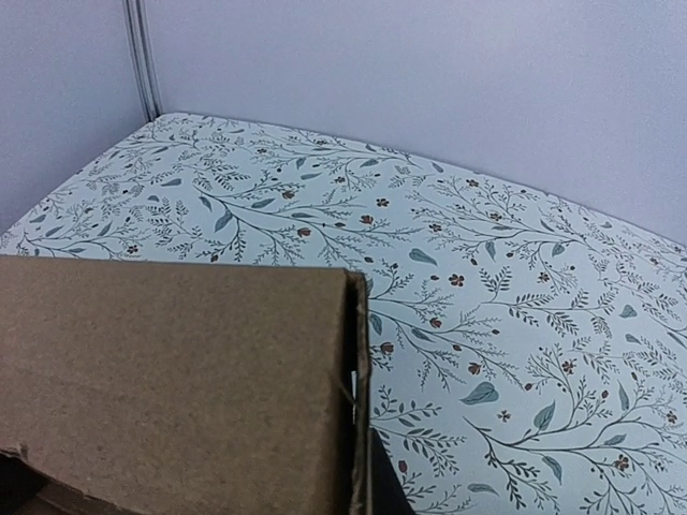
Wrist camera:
depth of pixel 390,164
(A) 1.042 m (B) 0.514 m
=> (B)
Compared with pixel 634,318, is pixel 231,150 closer to the camera?
(A) No (B) Yes
=> (A)
Identify whichever of pixel 258,128 and pixel 534,221 lies farther from the camera.
(A) pixel 258,128 (B) pixel 534,221
=> (A)
Length of the straight line joining pixel 295,59 and pixel 101,129?
(A) 0.220 m (B) 0.067 m (C) 0.399 m (D) 0.122 m
=> (C)
